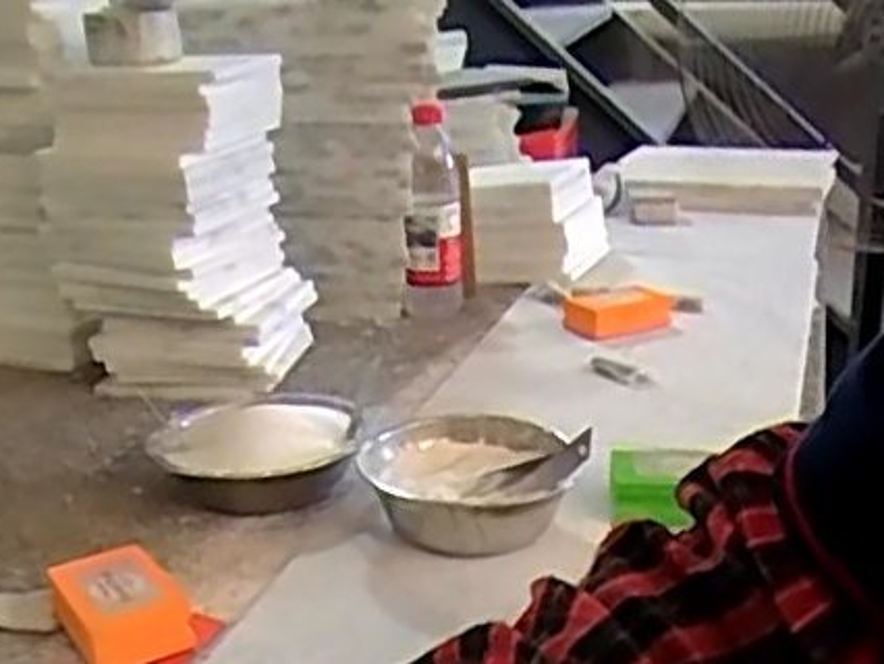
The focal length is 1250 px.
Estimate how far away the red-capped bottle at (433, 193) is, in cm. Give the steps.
Edge pixels: (429, 100), (436, 309)
Real size ≈ 22.2 cm
Size in pixels = √((436 - 429)² + (309 - 100)²) = 209 px
Distance from the camera = focal length × real size / size in pixels = 1250 × 22.2 / 209 = 132.8 cm
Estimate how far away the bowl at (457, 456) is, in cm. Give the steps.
Edge pixels: (358, 471), (577, 472)
Real size ≈ 14.7 cm
Size in pixels = √((577 - 358)² + (472 - 471)²) = 219 px
Distance from the camera = focal length × real size / size in pixels = 1250 × 14.7 / 219 = 83.9 cm
